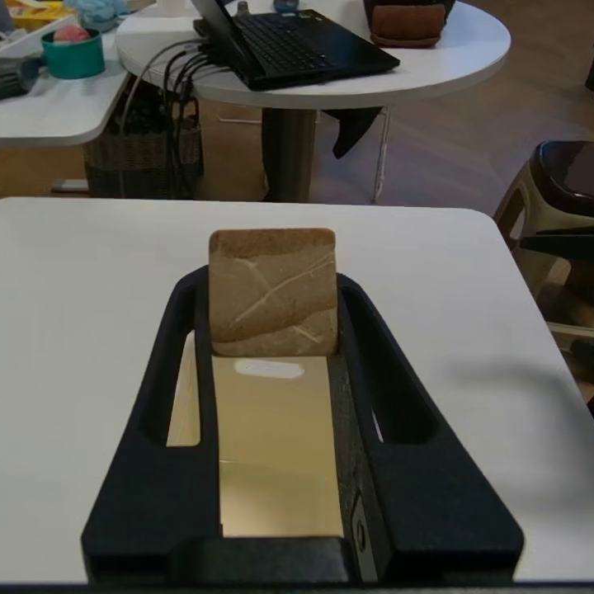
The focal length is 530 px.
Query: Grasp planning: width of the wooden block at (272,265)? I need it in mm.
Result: Just about 26 mm.
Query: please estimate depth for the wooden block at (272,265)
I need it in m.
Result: Roughly 0.111 m.
